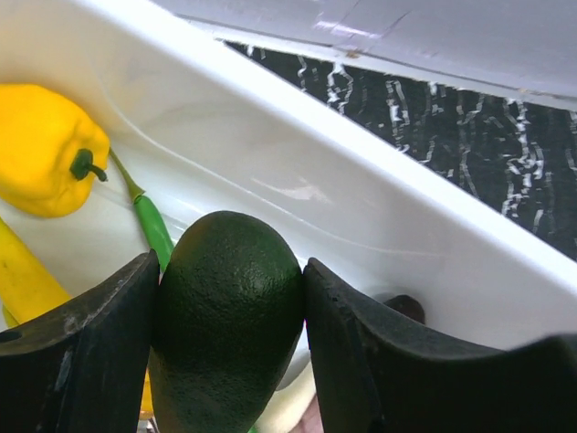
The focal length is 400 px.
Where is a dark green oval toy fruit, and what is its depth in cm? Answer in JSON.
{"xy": [229, 295], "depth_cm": 11.9}
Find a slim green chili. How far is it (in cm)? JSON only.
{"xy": [149, 216], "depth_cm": 28.2}
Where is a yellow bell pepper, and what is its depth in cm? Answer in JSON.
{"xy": [12, 131], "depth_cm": 21.5}
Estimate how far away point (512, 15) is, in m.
0.32
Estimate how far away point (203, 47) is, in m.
0.17
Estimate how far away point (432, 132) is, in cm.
38.0
